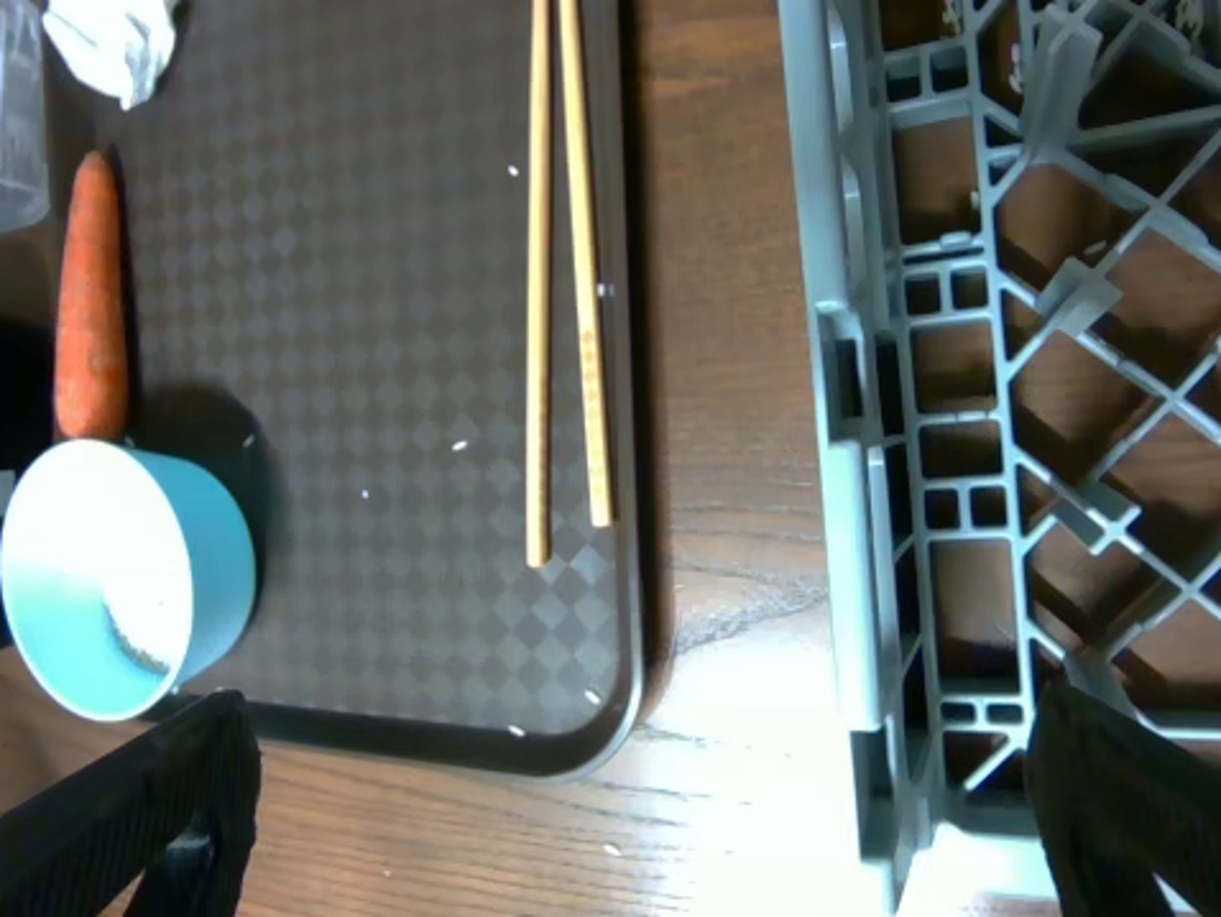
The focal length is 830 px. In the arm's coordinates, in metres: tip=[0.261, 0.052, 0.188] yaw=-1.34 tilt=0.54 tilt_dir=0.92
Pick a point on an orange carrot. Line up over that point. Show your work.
Orange carrot: pixel (90, 348)
Where the gripper would land: (861, 547)
Offset right in the image ≈ -0.345 m
Offset up in the image ≈ 0.077 m
Image right, in the arm's axes = (cos(yaw), sin(yaw)) = (cos(-1.34), sin(-1.34)) = (0.229, -0.973)
Image up, in the arm's axes = (-sin(yaw), cos(yaw)) = (0.973, 0.229)
Move = offset right · image right + offset up · image up = -0.345 · (0.229, -0.973) + 0.077 · (0.973, 0.229) = (-0.004, 0.353) m
New position = tip + move = (0.261, 0.052) + (-0.004, 0.353) = (0.257, 0.405) m
Distance to move = √((-0.004)² + 0.353²) = 0.353 m
Lined up to begin with (within 0.02 m)? 0.353 ≥ 0.02, so no
